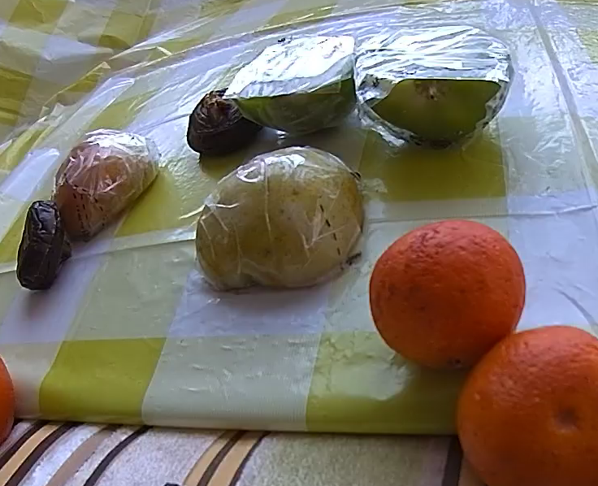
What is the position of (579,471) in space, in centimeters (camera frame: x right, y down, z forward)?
(5.3, 4.3, 7.7)

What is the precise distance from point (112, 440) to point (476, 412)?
11.4 cm

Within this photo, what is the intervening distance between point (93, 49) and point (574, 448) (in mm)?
564

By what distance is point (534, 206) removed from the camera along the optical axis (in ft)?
0.509

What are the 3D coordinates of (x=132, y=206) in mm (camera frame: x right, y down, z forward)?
(-83, -20, 239)

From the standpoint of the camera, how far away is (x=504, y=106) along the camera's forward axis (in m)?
0.204

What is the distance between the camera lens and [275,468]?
11.7 cm

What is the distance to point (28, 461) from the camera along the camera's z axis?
144 millimetres

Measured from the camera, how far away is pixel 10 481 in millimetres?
135

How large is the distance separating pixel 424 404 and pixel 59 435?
0.415ft

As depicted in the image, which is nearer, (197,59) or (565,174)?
(565,174)

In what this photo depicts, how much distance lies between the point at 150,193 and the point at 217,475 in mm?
156

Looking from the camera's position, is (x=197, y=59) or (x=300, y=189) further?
(x=197, y=59)

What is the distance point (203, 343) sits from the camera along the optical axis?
15.9 cm

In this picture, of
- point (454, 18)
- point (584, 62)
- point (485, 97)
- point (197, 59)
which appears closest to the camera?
point (485, 97)

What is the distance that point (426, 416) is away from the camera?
0.382 feet

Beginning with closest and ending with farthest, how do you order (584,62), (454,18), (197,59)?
(584,62), (454,18), (197,59)

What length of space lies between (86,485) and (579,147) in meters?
0.208

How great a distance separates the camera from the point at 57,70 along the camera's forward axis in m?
0.470

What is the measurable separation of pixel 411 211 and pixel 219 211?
0.213 feet

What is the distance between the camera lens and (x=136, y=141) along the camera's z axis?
245mm

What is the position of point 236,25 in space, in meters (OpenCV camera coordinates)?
(-0.064, -0.197, 0.423)

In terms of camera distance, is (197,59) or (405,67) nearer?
(405,67)
